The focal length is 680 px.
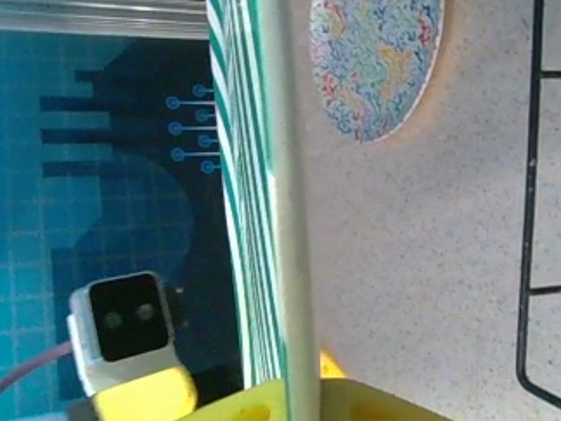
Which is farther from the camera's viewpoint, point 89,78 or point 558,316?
point 89,78

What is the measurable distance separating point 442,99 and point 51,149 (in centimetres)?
50.0

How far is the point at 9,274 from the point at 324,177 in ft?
1.252

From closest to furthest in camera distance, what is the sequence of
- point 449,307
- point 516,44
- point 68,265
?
1. point 516,44
2. point 449,307
3. point 68,265

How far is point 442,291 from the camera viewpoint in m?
0.599

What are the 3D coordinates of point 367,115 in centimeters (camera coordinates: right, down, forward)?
(9.0, -9.8, 68.7)

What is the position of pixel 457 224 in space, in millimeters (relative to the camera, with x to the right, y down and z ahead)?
(150, 11, 572)

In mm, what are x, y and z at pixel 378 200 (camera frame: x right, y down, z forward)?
(100, -11, 689)

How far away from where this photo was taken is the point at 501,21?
0.505 meters

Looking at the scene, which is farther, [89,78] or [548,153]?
[89,78]

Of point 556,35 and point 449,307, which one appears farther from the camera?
point 449,307

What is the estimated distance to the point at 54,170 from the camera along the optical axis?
0.841 metres

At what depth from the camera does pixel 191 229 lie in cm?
88.9

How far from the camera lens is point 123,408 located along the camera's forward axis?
26.5cm

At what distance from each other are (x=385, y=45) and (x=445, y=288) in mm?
238

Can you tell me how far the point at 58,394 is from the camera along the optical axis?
0.789m

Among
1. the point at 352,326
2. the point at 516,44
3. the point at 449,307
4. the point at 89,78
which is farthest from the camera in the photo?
the point at 89,78

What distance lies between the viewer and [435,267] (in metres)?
0.605

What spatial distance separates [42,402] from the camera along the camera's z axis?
781mm

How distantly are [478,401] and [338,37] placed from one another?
40.0cm

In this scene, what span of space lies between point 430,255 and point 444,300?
4.2 cm

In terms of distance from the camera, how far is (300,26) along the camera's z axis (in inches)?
32.84

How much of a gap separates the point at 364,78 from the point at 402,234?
0.547ft
